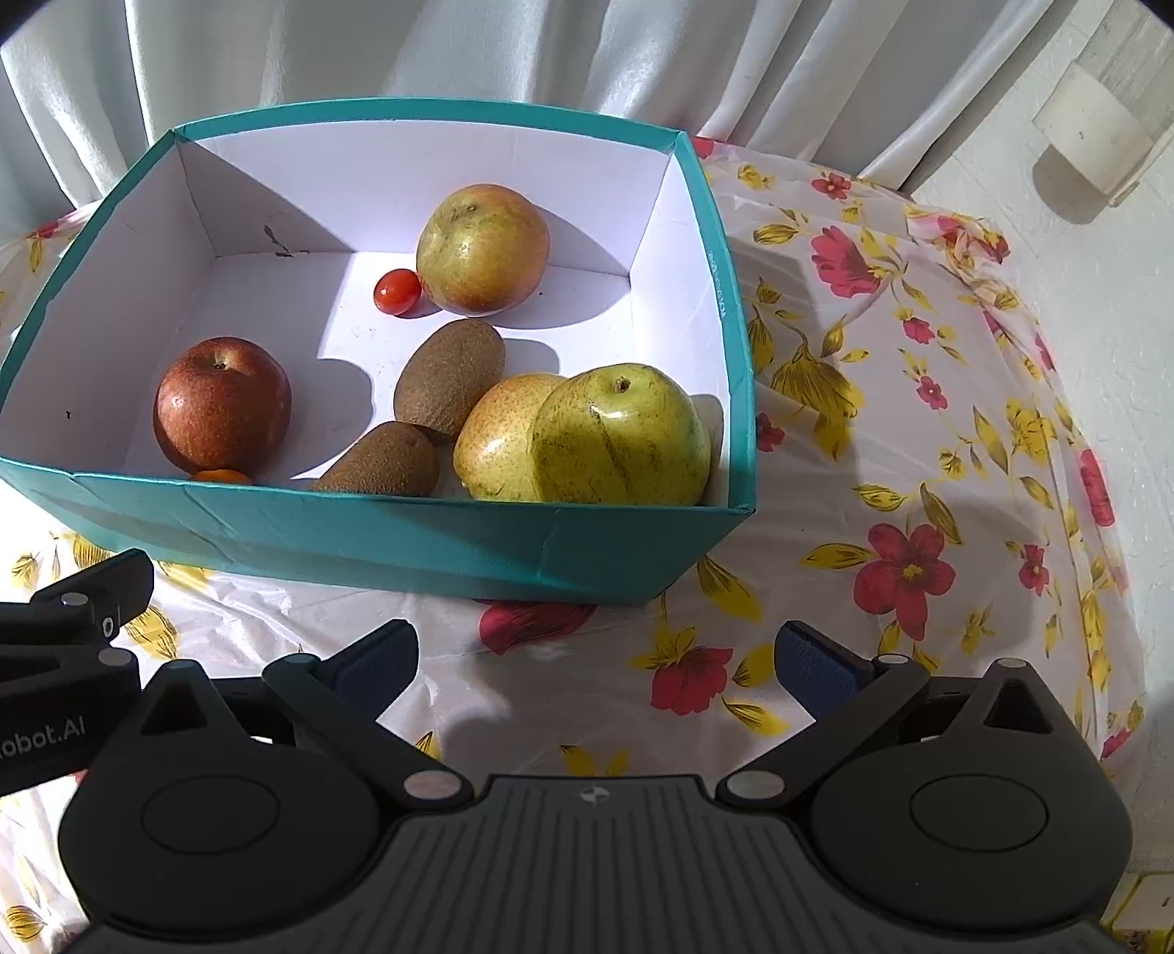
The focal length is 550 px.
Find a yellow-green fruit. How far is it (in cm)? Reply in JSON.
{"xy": [617, 432], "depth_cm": 14.9}
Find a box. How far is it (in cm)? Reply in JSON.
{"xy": [258, 227], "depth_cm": 26.2}
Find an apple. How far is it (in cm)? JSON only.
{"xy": [221, 402], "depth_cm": 18.8}
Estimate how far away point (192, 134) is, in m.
0.19
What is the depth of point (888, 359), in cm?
34.6
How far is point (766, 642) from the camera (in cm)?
24.4
